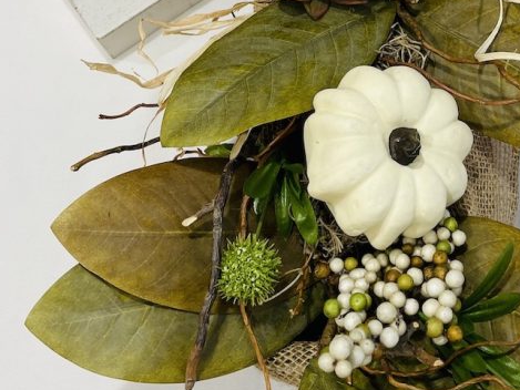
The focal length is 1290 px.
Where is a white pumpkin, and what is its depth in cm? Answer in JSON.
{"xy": [387, 153], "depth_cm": 68.0}
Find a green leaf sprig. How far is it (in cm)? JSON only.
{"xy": [483, 352], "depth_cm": 70.6}
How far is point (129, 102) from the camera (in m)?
0.971
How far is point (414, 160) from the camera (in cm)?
68.2
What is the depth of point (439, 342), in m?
0.708
